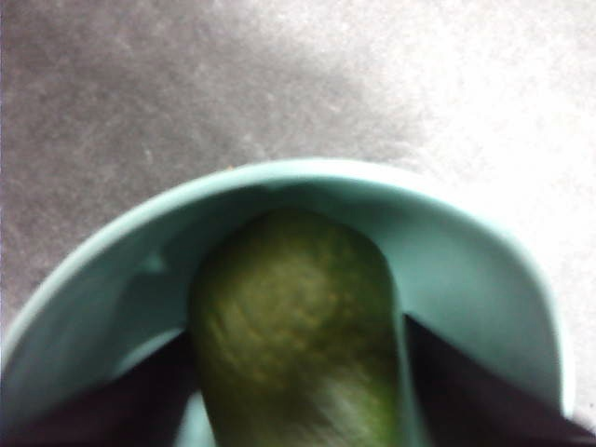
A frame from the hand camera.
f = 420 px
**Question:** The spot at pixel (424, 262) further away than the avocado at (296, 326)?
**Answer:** Yes.

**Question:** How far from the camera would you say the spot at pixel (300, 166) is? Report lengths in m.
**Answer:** That's 0.134 metres.

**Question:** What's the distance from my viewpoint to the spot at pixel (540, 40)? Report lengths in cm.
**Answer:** 14.0 centimetres, roughly.

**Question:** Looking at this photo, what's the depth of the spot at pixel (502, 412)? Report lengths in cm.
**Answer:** About 7.3 centimetres.

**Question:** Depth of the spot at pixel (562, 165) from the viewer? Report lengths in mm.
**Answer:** Close to 152 millimetres.

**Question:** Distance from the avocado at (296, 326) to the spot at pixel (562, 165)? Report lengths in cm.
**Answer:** Just about 12.1 centimetres.

